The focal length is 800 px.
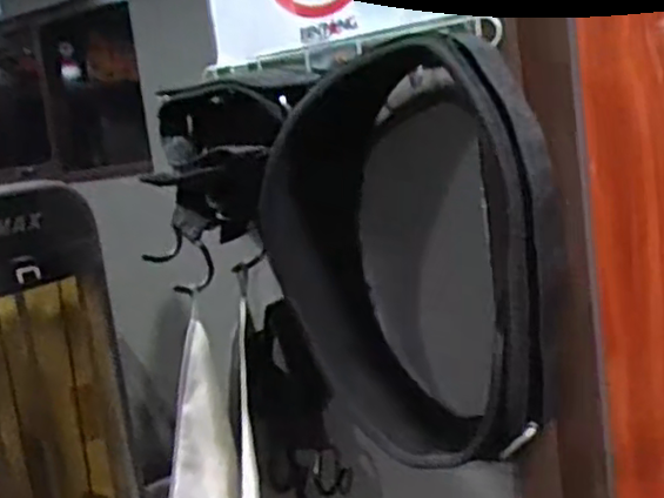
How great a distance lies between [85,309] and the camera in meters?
2.07

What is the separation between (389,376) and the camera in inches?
31.56

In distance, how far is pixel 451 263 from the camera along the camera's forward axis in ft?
2.58

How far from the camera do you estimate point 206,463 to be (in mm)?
888

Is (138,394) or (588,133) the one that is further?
(138,394)

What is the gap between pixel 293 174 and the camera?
695mm

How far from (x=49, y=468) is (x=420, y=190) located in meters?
1.52

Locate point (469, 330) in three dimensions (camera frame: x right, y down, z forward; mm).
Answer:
(134, 79, 780)

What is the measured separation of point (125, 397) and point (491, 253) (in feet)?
5.20

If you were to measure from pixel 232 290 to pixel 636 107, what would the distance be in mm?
451

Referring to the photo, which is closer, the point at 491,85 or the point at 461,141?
the point at 491,85

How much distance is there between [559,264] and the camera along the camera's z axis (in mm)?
789

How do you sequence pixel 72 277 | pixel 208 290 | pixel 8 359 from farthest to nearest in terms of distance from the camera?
pixel 72 277
pixel 8 359
pixel 208 290

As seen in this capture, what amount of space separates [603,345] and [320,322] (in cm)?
28.2

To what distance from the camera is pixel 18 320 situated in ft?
6.23

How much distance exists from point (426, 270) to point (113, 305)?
60.33 inches

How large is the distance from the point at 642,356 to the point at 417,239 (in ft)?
0.80

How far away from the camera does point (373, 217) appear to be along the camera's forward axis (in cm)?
81.3

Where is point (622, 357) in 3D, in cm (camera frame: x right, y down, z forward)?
(28.4, 10.6, 78.5)

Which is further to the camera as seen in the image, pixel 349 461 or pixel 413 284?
pixel 349 461

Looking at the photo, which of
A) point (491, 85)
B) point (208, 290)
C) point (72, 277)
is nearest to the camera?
point (491, 85)

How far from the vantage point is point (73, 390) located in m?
2.01

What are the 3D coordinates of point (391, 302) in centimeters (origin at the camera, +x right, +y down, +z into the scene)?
(6.1, 5.5, 81.9)
